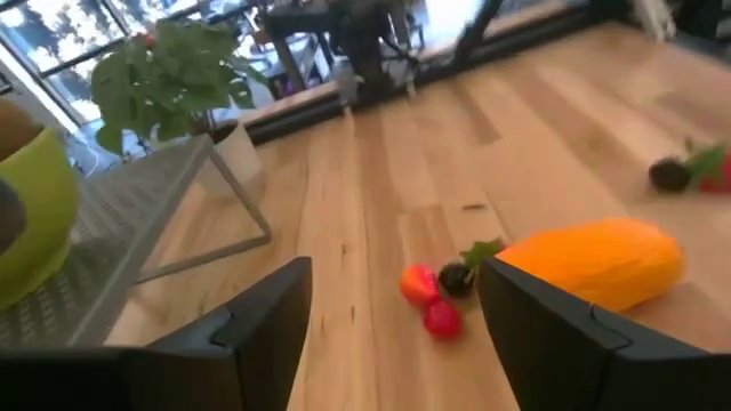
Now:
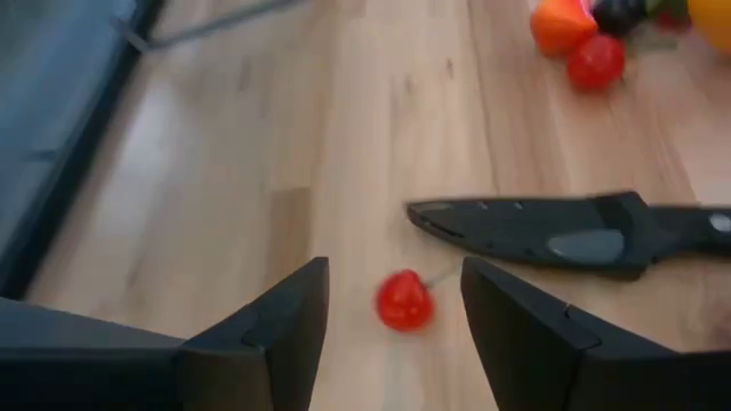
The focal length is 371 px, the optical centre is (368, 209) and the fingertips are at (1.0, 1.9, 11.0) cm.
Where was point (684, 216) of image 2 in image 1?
out of view
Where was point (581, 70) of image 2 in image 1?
[433, 326]
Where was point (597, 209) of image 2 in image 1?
out of view
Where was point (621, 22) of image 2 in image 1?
[455, 289]
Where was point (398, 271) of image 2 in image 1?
out of view
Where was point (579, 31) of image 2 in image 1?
[428, 296]
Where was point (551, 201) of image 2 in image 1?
out of view
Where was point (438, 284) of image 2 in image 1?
out of view
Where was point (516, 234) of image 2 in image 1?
out of view
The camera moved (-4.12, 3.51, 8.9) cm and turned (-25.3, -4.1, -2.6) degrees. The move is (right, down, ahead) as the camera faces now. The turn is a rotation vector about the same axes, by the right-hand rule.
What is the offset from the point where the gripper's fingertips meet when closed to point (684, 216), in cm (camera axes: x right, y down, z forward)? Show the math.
Same point in image 1: out of view, so can't triangulate
Depth by eye ≈ 13.8 cm
Right of the camera ≈ 12.0 cm
Down from the camera ≈ 0.3 cm
Offset = (right, down, depth) - fingertips = (12.0, 0.3, 13.8) - (1.0, 1.9, 11.0) = (11.0, -1.6, 2.8) cm
Would the fingertips close on that exact spot? no
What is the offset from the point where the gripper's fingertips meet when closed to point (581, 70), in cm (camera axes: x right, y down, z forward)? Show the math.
Same point in image 1: (433, 326)
Lens distortion: small
With the camera's turn undone = (433, 326) rotated by (25.3, 4.1, 2.6) degrees = (456, 162)
Shift in x = 456 - 581 = -125 px
Pixels from centre = 456 - 368 = 88 px
Depth = (focal length * move right - pixels from centre * move ahead) / shift = (371 * (-4.12) - 88 * 8.9) / (-125) = (-1528.52 - 783.2) / (-125) = -2311.72 / (-125) = 18.5 cm
Right of the camera ≈ 10.8 cm
Down from the camera ≈ -7.0 cm
Offset = (right, down, depth) - fingertips = (10.8, -7.0, 18.5) - (1.0, 1.9, 11.0) = (9.8, -8.9, 7.5) cm
Would the fingertips close on that exact spot? no
